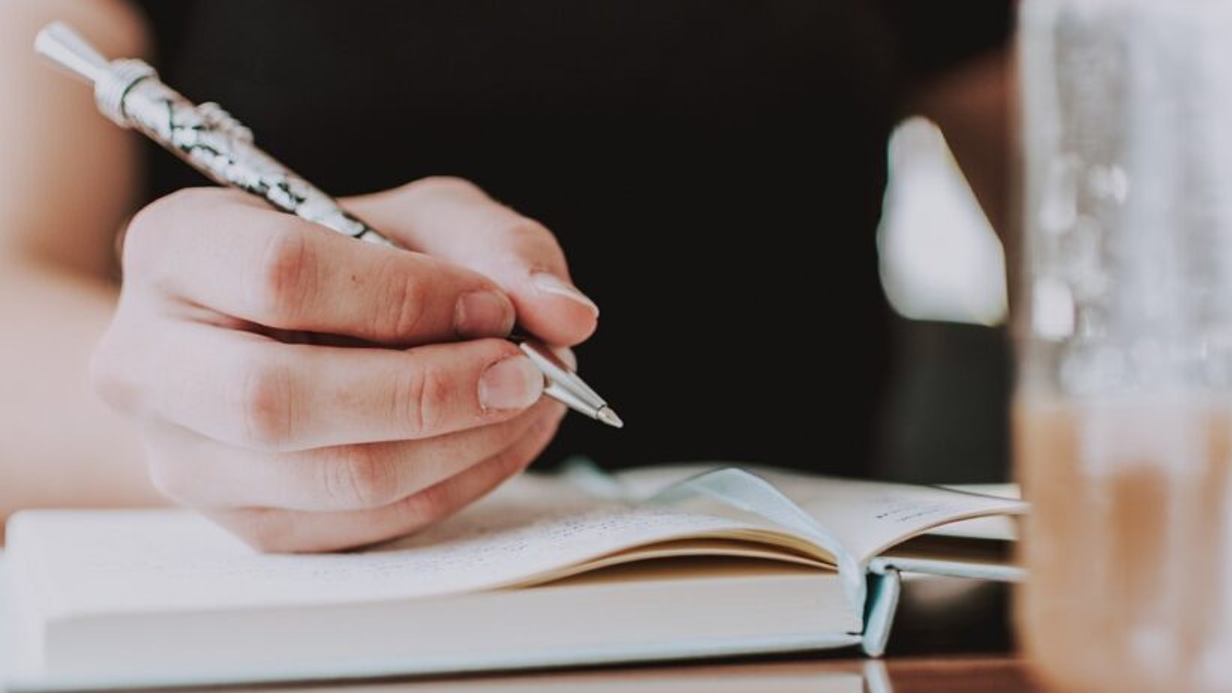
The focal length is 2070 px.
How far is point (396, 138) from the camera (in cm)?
52.8
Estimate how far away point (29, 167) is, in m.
0.501
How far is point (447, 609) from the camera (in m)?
0.323
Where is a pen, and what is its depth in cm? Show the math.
Pixel: (252, 170)
Edges: (45, 30), (621, 423)
Size in the image = √((621 - 45)² + (423 - 30)²) = 697 px
Actual size ≈ 12.8 cm
Distance from the camera = focal length · actual size / size in the image = 2070 · 12.8 / 697 = 38.0 cm
